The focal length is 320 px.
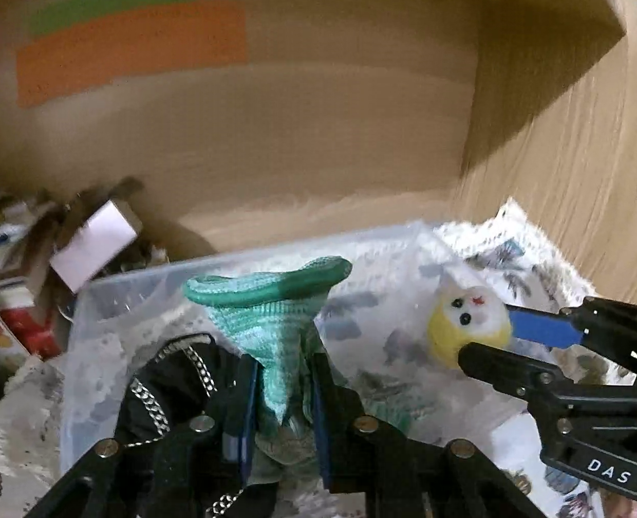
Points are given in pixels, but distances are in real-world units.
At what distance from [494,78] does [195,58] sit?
36.5cm

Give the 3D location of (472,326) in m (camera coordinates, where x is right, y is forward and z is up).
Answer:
(0.079, 0.144, -0.032)

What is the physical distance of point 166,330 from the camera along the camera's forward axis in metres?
0.218

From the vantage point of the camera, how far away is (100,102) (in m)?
0.196

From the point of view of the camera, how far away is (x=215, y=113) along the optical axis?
25.5 centimetres

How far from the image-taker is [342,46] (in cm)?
26.8

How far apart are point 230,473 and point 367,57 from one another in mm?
356

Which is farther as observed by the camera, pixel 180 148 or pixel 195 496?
pixel 180 148

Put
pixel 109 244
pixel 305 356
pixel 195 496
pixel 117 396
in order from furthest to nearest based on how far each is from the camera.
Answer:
pixel 109 244, pixel 117 396, pixel 305 356, pixel 195 496

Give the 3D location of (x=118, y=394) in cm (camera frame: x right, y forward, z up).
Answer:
(-14.0, 17.4, -9.4)

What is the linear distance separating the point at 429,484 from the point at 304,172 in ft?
1.024

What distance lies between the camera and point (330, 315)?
262mm

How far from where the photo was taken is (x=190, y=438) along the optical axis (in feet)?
0.216

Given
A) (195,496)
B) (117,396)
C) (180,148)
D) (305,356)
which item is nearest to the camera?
(195,496)

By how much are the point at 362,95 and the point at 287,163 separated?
113 millimetres

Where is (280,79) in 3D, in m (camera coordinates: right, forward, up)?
(-0.032, 0.264, 0.170)

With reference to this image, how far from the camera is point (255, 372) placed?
0.315 ft

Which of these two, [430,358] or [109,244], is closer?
[109,244]

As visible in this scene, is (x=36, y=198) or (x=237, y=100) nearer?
(x=36, y=198)

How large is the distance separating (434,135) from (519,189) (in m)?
0.133

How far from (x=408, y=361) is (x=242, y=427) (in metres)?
0.185

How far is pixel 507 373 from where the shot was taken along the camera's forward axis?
4.58 inches

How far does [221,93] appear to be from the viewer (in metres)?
0.247
